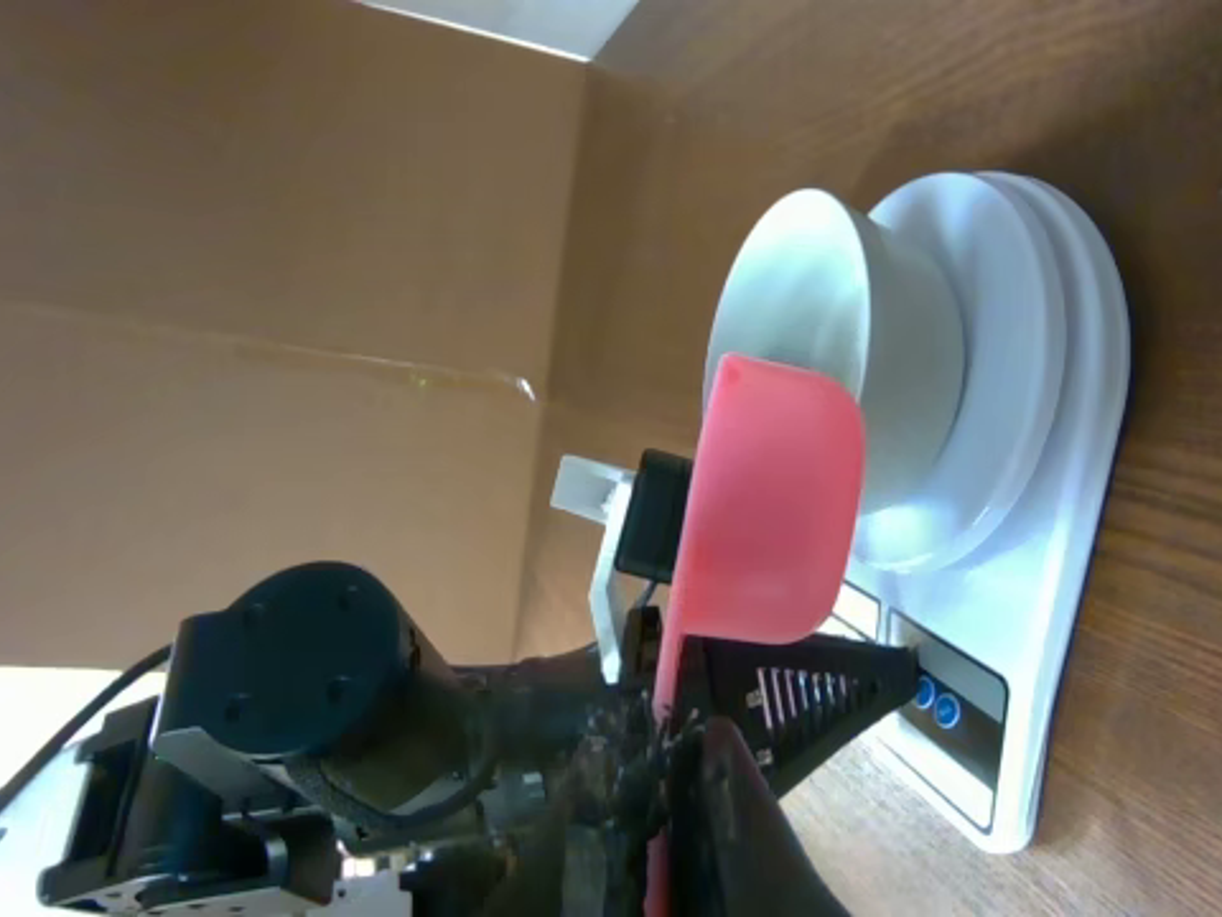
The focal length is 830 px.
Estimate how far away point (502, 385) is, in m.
1.068
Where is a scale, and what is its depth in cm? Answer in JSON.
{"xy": [961, 589], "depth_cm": 27.9}
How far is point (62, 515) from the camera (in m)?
0.942
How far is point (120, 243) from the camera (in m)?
0.918
